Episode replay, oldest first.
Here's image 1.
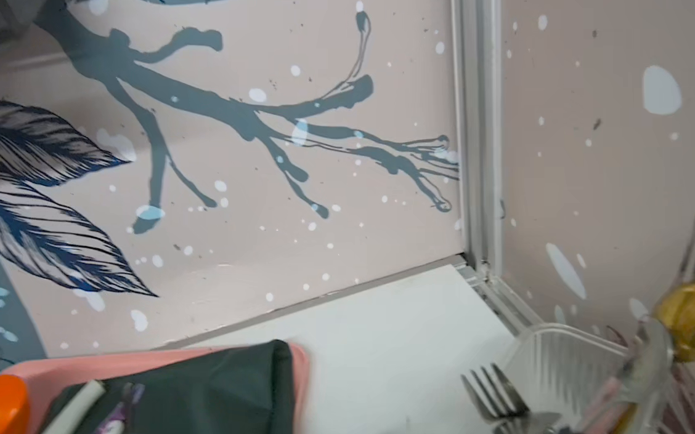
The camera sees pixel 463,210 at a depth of 58 cm.
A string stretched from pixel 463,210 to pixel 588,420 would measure 35 cm.
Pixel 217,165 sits 50 cm from the camera.
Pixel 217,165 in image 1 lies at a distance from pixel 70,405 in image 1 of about 28 cm.
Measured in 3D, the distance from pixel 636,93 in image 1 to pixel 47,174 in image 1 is 57 cm.
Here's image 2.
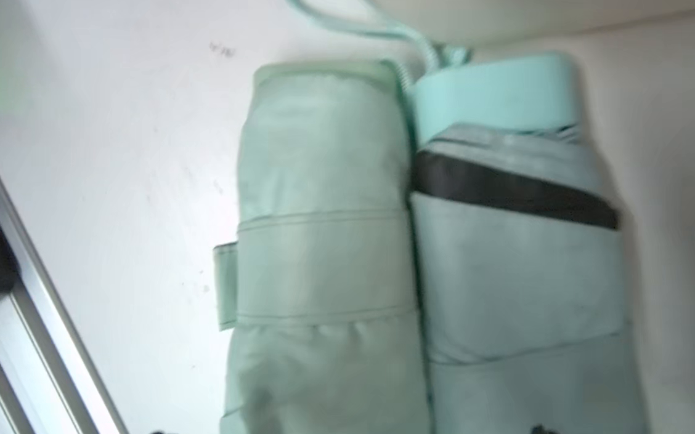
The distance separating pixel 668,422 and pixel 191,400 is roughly 19 cm.
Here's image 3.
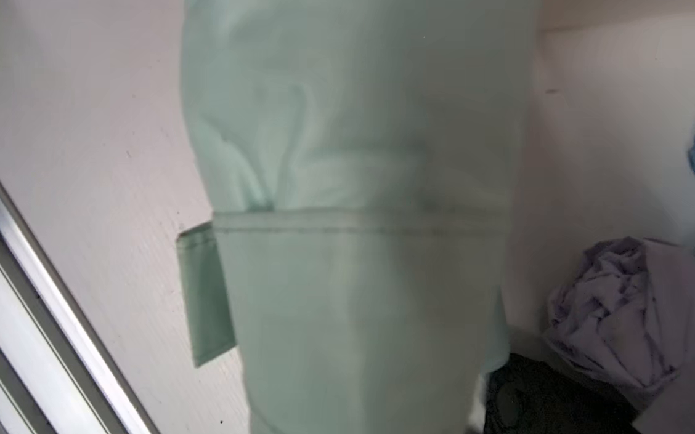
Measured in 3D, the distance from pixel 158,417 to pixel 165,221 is 10 cm.
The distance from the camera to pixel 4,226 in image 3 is 21 cm.
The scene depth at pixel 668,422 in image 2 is 16 cm.
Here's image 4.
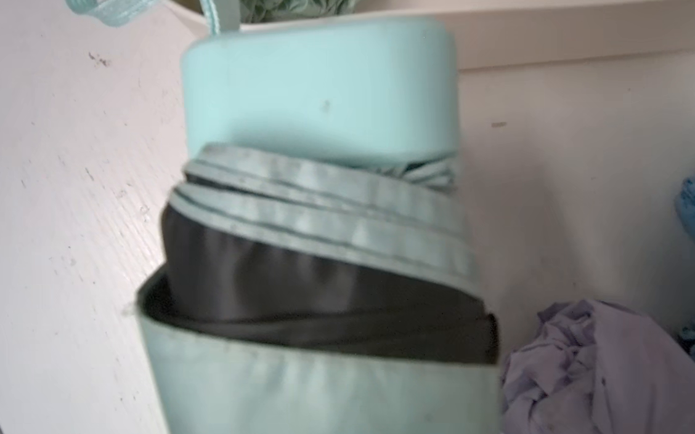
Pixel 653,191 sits 22 cm from the camera.
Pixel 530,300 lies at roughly 21 cm from the camera.
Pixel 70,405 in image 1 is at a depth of 41 cm.
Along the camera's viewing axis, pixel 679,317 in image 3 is 20 cm out.
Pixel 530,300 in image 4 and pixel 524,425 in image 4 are 6 cm apart.
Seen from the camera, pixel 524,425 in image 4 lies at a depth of 16 cm.
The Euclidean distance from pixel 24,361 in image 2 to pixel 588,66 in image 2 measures 27 cm.
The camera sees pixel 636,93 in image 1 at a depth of 31 cm.
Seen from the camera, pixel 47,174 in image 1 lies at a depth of 46 cm.
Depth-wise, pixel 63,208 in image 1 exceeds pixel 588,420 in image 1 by 23 cm.
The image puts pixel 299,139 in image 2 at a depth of 13 cm.
